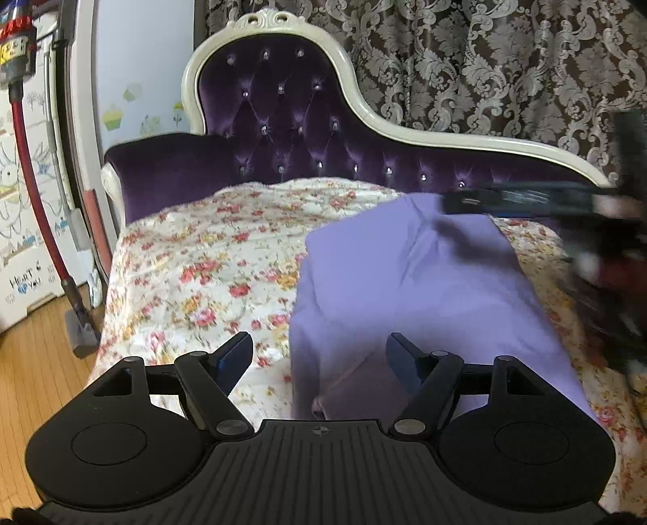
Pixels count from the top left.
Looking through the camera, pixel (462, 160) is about 0.627m away.
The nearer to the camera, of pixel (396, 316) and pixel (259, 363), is pixel (396, 316).
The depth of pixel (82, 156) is 0.586m.
